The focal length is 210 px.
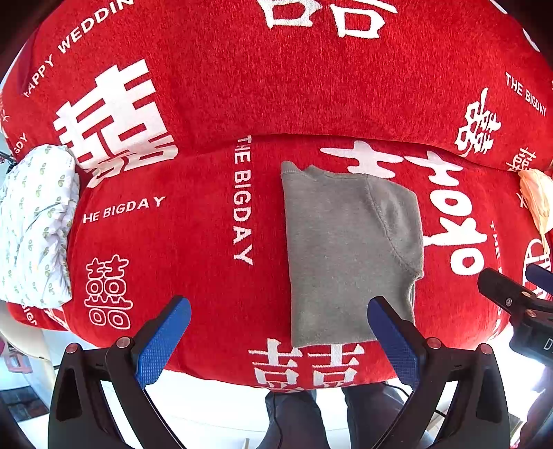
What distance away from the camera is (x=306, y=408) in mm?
340

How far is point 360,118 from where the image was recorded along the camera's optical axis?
33.8cm

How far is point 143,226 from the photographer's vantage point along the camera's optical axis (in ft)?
1.331

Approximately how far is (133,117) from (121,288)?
1.228 feet

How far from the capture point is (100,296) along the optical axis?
36.1cm

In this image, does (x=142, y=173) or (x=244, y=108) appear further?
(x=142, y=173)

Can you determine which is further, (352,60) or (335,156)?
(335,156)

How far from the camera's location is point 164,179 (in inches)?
17.40

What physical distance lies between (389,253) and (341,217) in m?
0.094

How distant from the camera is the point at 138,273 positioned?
14.81 inches

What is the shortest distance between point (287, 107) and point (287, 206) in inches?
7.17

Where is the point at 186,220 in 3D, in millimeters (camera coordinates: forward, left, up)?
(414, 190, 29)

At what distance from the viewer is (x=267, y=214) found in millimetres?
382

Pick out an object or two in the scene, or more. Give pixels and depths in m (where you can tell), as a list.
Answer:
- red sofa (206, 275): 0.369 m
- grey garment (346, 255): 0.301 m
- white patterned cloth (34, 228)

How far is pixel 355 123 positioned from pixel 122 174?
0.586m

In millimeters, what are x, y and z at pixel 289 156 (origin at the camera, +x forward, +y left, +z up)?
(420, -23, 162)

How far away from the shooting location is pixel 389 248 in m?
0.299

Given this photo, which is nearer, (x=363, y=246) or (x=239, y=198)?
(x=363, y=246)
